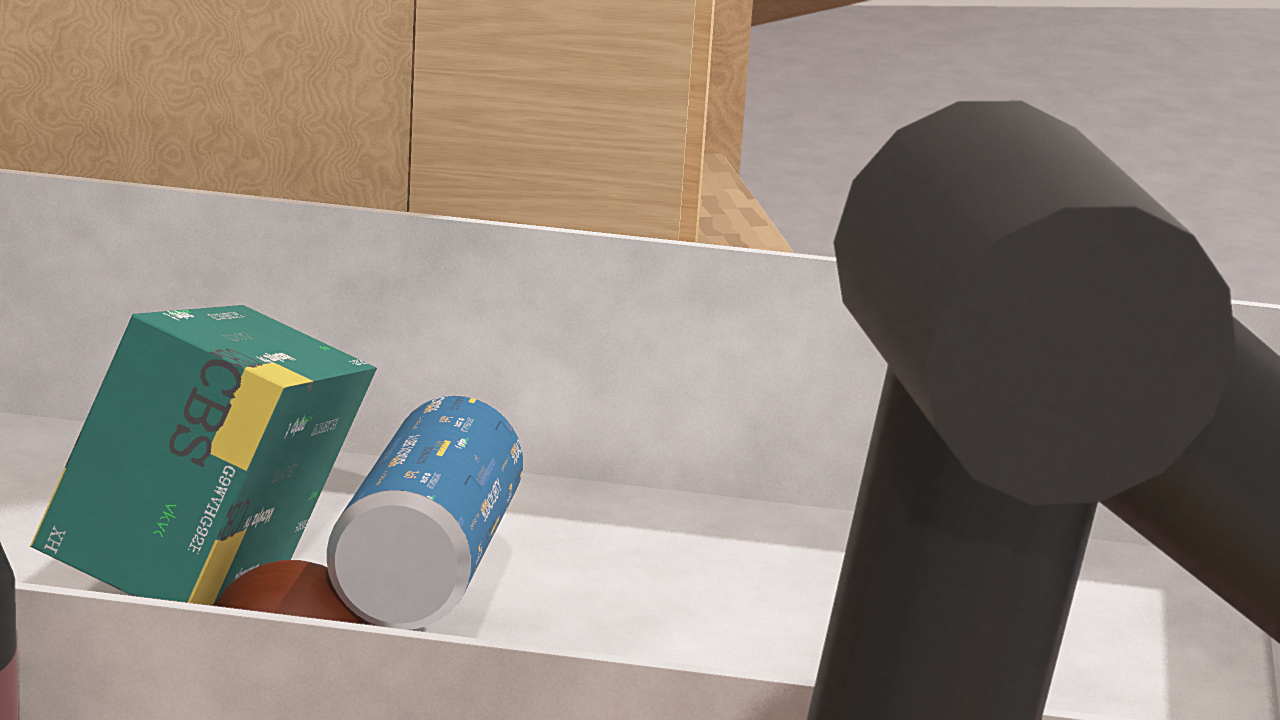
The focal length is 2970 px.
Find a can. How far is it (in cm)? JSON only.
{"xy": [425, 513], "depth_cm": 106.5}
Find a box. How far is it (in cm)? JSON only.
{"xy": [201, 452], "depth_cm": 107.1}
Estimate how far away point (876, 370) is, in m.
1.305
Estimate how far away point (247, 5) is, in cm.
134.4
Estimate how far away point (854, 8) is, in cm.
573.0
